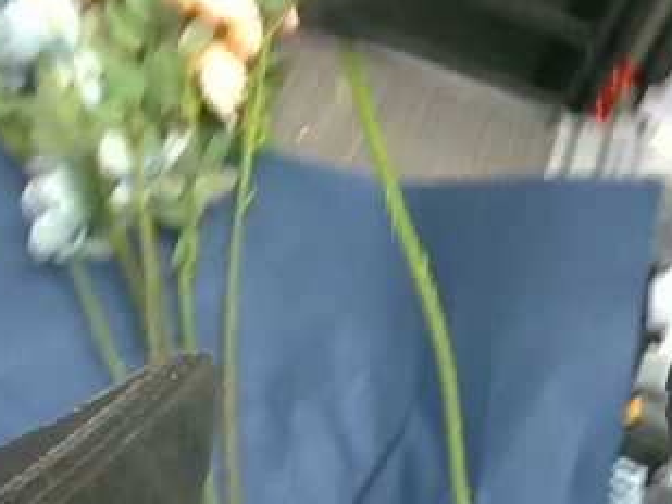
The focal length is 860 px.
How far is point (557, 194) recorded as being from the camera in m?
0.491

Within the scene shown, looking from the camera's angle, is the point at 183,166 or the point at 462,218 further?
the point at 183,166

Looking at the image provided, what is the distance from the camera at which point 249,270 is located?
59.9 cm

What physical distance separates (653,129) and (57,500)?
0.745 m

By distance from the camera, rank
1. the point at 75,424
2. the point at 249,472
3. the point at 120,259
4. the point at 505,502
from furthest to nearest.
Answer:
1. the point at 120,259
2. the point at 249,472
3. the point at 505,502
4. the point at 75,424

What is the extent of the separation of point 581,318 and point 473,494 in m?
0.118

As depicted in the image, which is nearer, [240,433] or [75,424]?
[75,424]

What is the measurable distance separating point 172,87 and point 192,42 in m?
0.035

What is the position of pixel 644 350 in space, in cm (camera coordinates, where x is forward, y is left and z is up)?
(46.3, -17.4, -5.6)

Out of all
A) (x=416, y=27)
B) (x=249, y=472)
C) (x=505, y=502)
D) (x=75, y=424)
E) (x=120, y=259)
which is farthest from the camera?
(x=120, y=259)

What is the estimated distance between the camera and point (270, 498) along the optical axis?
0.526 meters

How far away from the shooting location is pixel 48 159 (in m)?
0.572

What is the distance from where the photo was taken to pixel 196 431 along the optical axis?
141 mm

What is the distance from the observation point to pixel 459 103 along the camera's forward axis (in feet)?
2.407

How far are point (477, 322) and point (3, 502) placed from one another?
443 mm

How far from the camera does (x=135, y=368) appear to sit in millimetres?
553

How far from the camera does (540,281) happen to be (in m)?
0.484

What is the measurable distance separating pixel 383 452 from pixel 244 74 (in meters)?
0.296

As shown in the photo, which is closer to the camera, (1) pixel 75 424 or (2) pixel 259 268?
(1) pixel 75 424

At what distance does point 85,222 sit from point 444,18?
39.1 cm

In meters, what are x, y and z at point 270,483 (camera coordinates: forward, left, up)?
(0.530, 0.039, -0.142)

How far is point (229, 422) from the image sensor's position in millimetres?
541

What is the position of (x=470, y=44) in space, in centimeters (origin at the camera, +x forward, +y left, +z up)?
(23.3, -3.7, 5.7)
